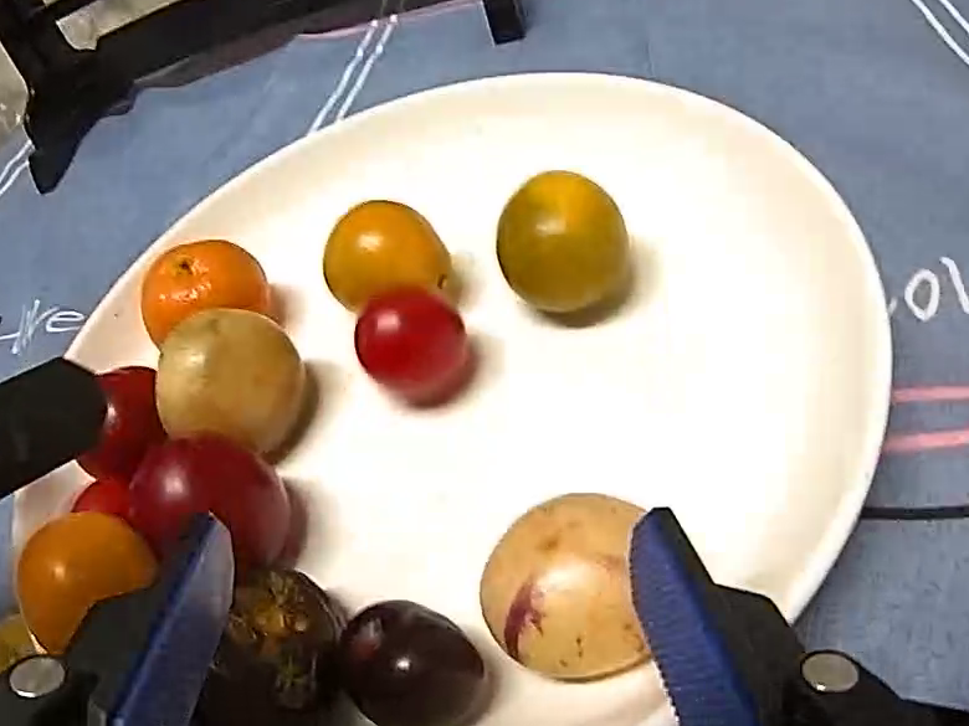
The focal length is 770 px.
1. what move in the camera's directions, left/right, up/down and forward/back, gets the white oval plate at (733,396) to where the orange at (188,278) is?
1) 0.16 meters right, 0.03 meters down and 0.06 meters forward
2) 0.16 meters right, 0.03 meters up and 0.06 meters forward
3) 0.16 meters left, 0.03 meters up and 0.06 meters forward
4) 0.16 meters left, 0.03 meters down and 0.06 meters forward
3
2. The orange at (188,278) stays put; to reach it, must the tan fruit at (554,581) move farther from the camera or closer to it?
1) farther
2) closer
1
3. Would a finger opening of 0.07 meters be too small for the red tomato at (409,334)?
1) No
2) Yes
1
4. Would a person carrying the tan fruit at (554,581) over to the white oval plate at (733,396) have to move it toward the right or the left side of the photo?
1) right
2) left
1
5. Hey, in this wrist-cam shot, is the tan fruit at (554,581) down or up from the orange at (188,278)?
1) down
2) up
1
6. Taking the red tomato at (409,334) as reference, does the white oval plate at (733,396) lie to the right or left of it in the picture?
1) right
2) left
1
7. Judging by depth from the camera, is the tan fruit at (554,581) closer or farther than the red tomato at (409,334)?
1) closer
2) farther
1
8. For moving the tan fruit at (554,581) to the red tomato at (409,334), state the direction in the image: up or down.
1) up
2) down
1
